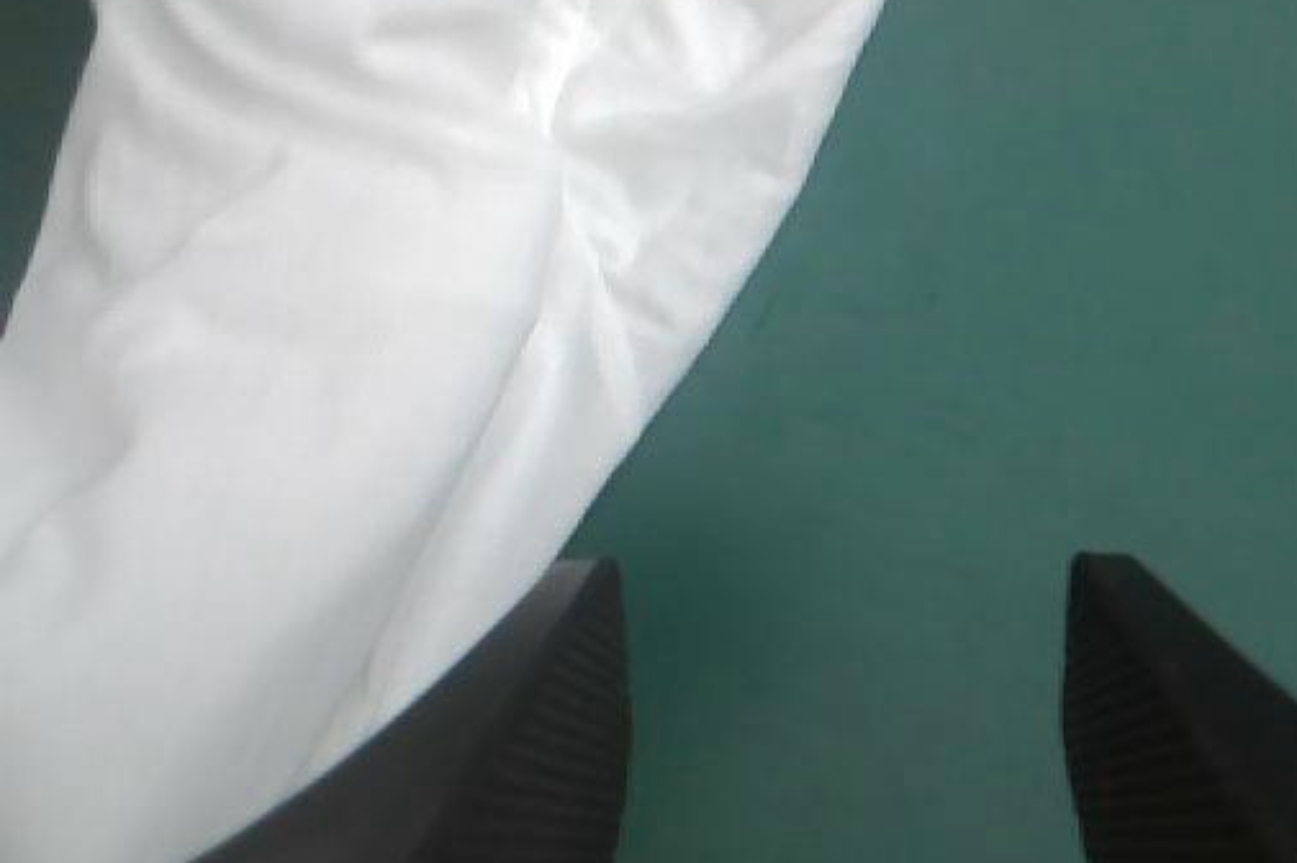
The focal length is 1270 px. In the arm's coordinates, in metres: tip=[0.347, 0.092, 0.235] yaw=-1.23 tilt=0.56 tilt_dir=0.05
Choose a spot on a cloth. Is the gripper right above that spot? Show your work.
Cloth: at (476, 52)
Where the gripper would land: (693, 583)
Gap right in the picture ≈ -0.051 m
Gap up in the picture ≈ 0.110 m
Picture right, in the arm's axes = (cos(yaw), sin(yaw)) = (cos(-1.23), sin(-1.23)) = (0.334, -0.942)
Picture up, in the arm's axes = (-sin(yaw), cos(yaw)) = (0.942, 0.334)
Move = gap right × picture right + gap up × picture up = -0.051 × (0.334, -0.942) + 0.110 × (0.942, 0.334) = (0.087, 0.085) m
New position = tip + move = (0.347, 0.092) + (0.087, 0.085) = (0.434, 0.177) m
Distance to move = √(0.087² + 0.085²) = 0.122 m
Lined up (within 0.02 m)? 0.122 ≥ 0.02, so no
